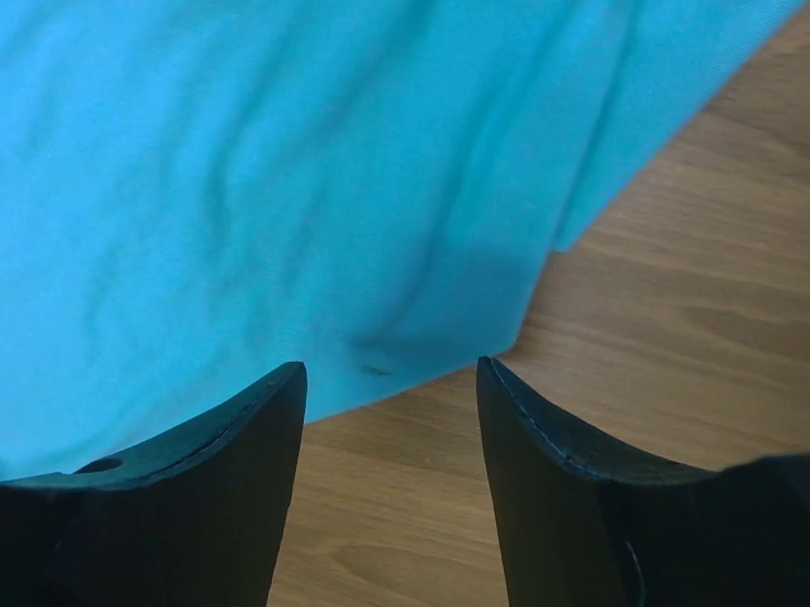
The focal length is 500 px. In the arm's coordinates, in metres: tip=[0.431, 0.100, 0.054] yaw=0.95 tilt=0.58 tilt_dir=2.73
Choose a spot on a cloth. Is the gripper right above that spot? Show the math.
Cloth: pixel (248, 186)
Where the gripper would land: (401, 343)
Gap right in the picture: about -0.046 m
Gap up in the picture: about 0.053 m
Picture right, in the arm's axes = (cos(yaw), sin(yaw)) = (cos(0.95), sin(0.95)) = (0.582, 0.813)
Picture up, in the arm's axes = (-sin(yaw), cos(yaw)) = (-0.813, 0.582)
Move = gap right * picture right + gap up * picture up = -0.046 * (0.582, 0.813) + 0.053 * (-0.813, 0.582) = (-0.070, -0.007) m
Target = tip + move = (0.431, 0.100) + (-0.070, -0.007) = (0.361, 0.093) m
Distance to move = sqrt((-0.070)^2 + (-0.007)^2) = 0.070 m
Lined up (within 0.02 m)? 0.070 >= 0.02, so no
